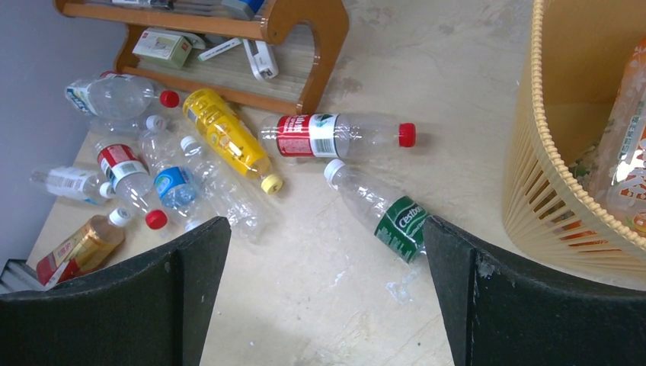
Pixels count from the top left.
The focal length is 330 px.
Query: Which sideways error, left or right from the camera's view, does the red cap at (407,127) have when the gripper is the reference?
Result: Right.
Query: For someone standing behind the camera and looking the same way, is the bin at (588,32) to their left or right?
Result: Right.
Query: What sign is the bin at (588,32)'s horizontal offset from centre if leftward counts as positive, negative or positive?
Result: Negative.
